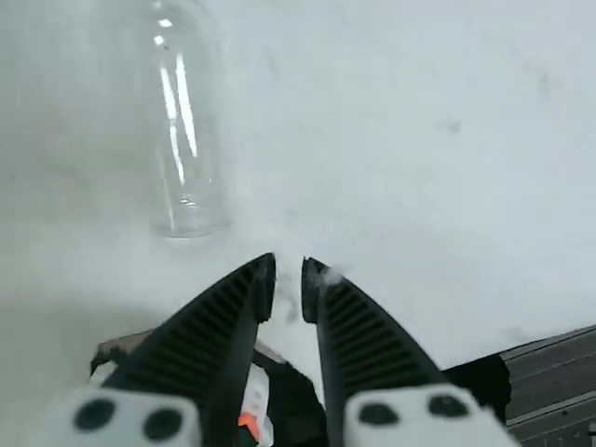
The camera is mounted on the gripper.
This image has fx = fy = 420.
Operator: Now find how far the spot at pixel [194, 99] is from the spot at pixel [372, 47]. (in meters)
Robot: 0.09 meters
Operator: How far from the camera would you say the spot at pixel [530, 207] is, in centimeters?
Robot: 23 centimeters
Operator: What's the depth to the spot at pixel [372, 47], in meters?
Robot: 0.20 meters
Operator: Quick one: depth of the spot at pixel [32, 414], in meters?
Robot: 0.26 meters
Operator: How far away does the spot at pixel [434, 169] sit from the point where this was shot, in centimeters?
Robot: 22 centimeters
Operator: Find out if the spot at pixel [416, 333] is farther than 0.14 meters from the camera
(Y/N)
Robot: Y
